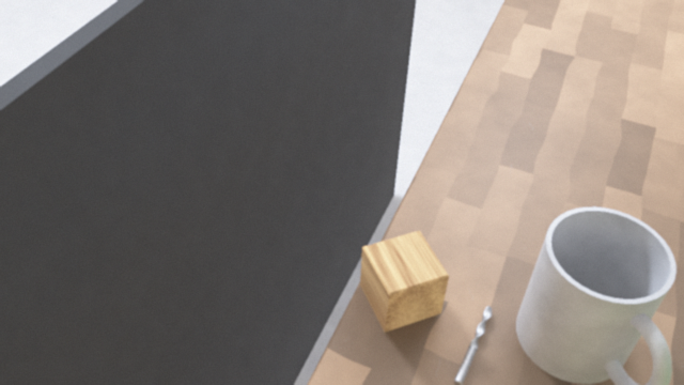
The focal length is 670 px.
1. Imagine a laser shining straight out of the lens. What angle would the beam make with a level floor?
45°
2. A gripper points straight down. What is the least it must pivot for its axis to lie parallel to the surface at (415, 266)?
90°
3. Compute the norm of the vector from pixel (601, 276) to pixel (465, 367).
12 cm
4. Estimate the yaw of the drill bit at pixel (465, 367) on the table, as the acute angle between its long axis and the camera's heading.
26°
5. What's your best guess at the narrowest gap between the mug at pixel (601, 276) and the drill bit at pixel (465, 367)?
2 cm
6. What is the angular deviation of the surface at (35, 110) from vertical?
0°
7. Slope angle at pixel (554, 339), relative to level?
90°
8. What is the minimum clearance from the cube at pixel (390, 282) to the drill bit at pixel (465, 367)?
3 cm
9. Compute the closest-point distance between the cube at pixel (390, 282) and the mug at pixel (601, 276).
5 cm
